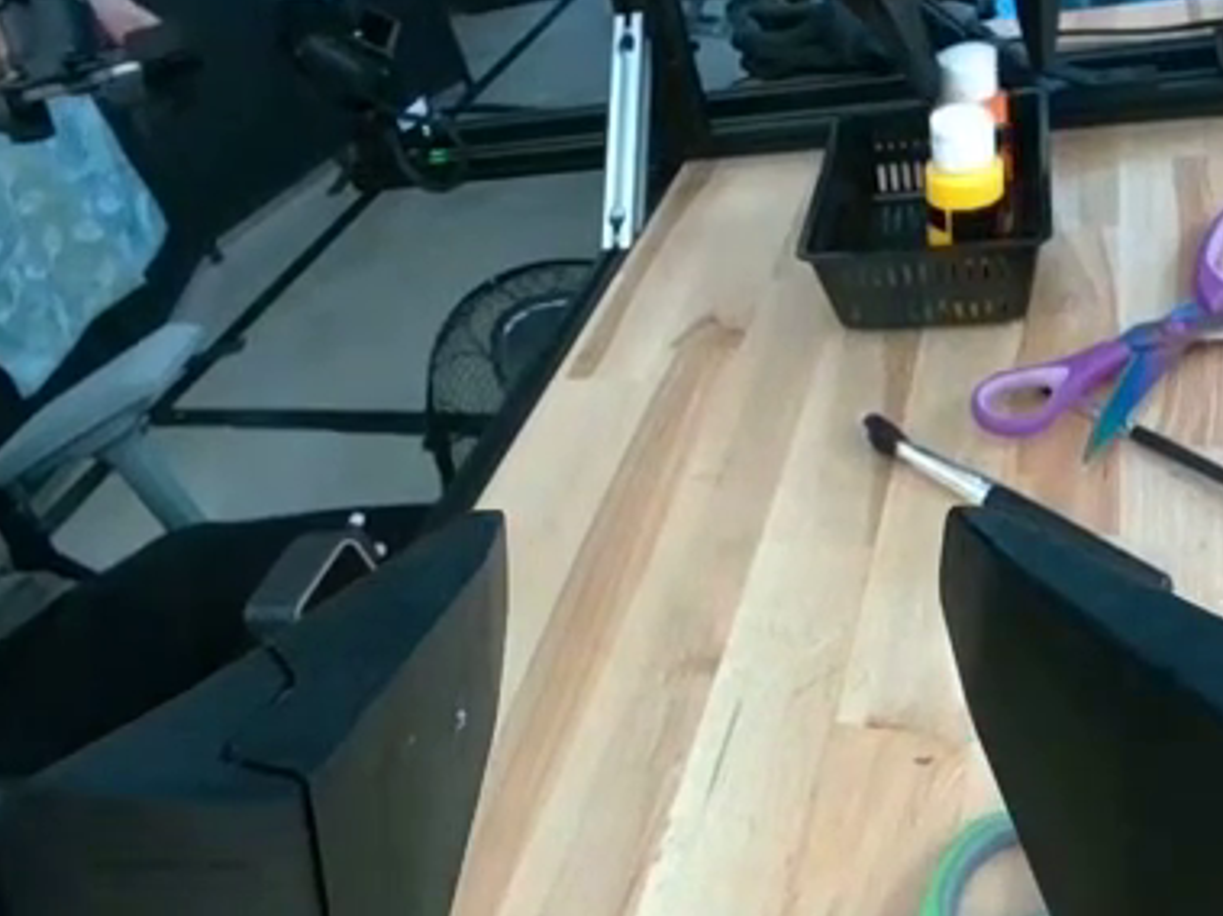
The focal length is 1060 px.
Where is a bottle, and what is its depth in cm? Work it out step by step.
Position in the image: (966, 169)
Edge pixels: (964, 104), (964, 240)
Apparent size = 240 - 104 = 136 px
True size ~ 5.9 cm
Distance from the camera = focal length * true size / apparent size = 1060 * 5.9 / 136 = 46.0 cm
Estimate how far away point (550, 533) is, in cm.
45.6
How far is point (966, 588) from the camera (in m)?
0.110
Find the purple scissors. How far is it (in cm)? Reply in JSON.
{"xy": [1024, 395], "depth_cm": 44.6}
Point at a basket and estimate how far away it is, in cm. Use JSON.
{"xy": [901, 285], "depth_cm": 48.5}
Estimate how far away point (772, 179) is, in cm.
66.7
